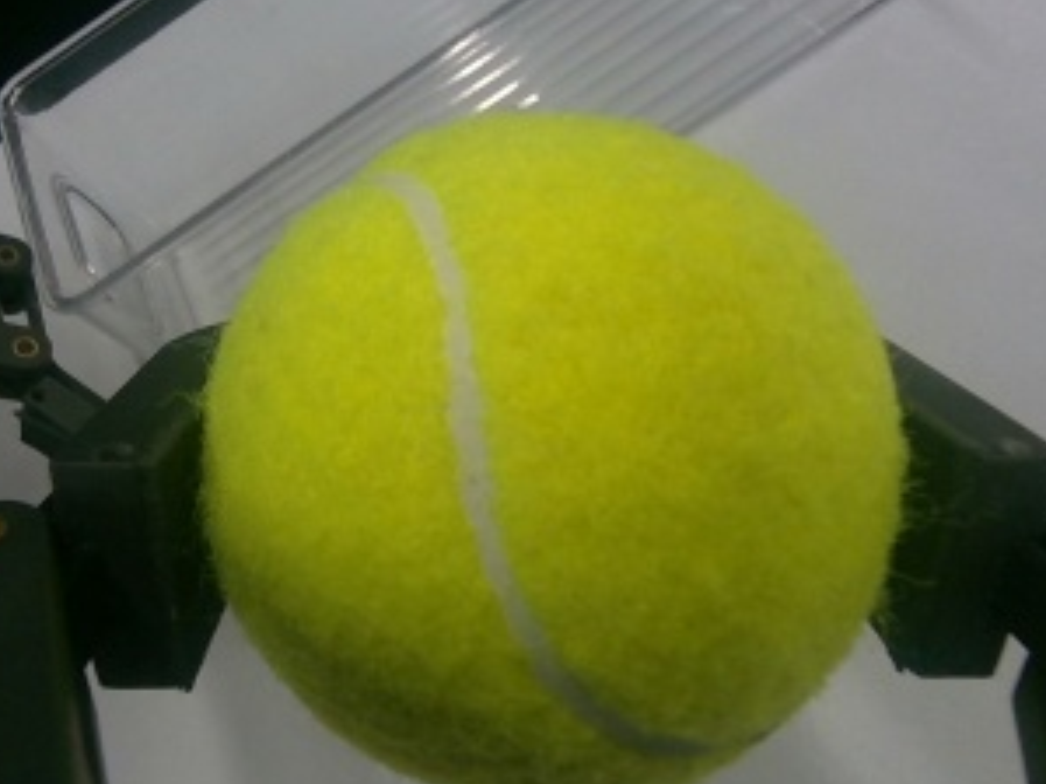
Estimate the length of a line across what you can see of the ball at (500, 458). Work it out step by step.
Actual size ~ 6.5 cm
Edges: (204, 458), (904, 458)
Size in pixels = 904 - 204 = 700 px
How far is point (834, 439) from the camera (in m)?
0.06
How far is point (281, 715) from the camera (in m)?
0.19
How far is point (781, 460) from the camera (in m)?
0.06
